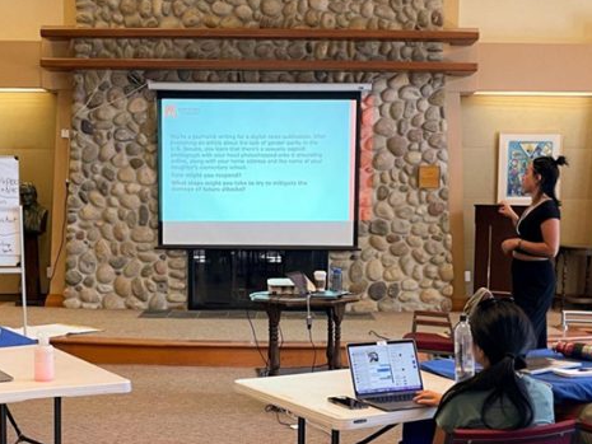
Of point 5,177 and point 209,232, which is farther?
point 209,232

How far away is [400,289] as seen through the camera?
9610mm

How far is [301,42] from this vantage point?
31.1ft

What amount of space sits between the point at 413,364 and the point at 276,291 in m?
3.30

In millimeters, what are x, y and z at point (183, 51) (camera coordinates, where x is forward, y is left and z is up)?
(9462, 1119, 1683)

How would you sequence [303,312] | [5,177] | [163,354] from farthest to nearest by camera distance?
[303,312]
[163,354]
[5,177]

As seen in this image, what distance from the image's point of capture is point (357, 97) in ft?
31.1

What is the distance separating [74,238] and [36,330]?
491 centimetres

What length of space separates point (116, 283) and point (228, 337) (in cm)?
223

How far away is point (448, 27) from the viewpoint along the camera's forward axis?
389 inches

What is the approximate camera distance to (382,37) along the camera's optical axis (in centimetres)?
936

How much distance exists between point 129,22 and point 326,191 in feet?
8.52

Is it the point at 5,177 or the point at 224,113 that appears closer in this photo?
the point at 5,177

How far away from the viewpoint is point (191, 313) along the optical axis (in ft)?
30.4

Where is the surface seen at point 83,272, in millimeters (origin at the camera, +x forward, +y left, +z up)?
(9498, 2174, -522)

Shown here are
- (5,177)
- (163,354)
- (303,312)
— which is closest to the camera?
(5,177)

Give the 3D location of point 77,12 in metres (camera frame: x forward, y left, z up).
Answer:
(9.56, 2.20, 2.10)

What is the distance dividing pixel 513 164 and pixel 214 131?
3.16 metres

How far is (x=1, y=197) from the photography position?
5640 mm

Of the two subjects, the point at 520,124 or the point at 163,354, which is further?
the point at 520,124

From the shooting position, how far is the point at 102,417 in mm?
5707

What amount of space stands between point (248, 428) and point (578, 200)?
5.94m

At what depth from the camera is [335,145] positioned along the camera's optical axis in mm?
9472
